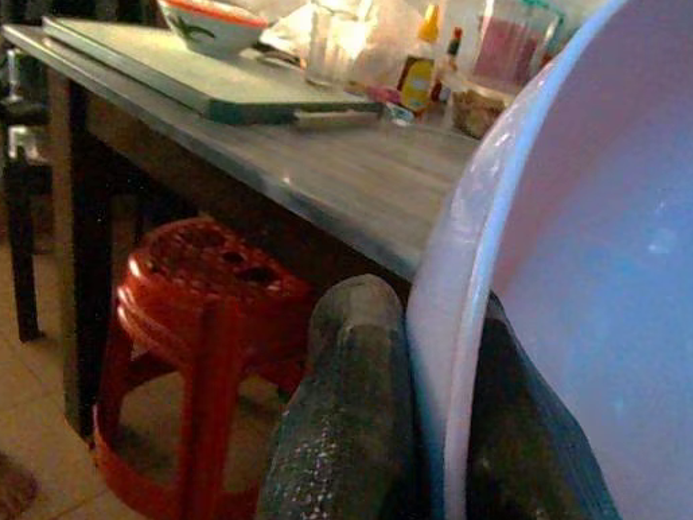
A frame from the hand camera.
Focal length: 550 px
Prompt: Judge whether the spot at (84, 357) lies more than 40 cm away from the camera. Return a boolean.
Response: True

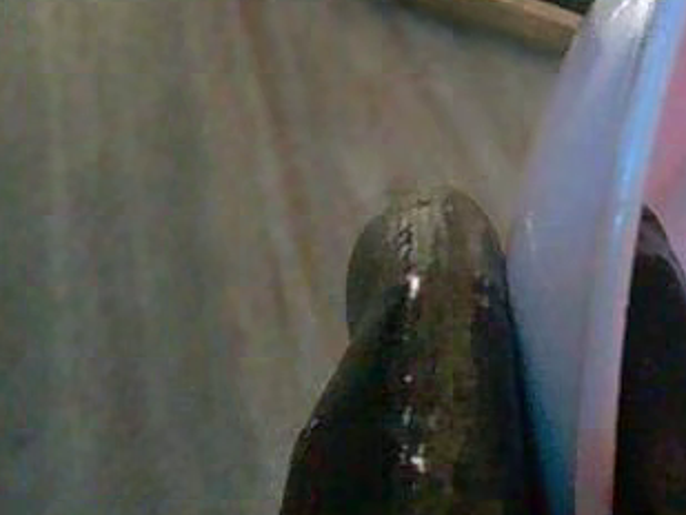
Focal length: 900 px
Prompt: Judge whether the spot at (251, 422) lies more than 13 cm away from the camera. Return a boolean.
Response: True

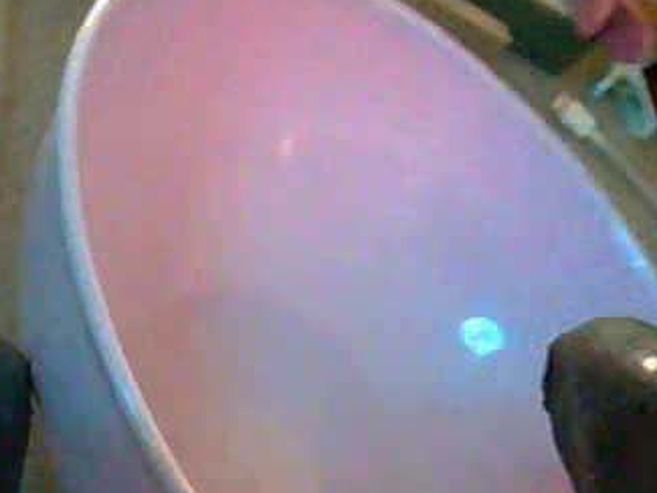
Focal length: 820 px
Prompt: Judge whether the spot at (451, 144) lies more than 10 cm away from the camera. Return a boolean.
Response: True

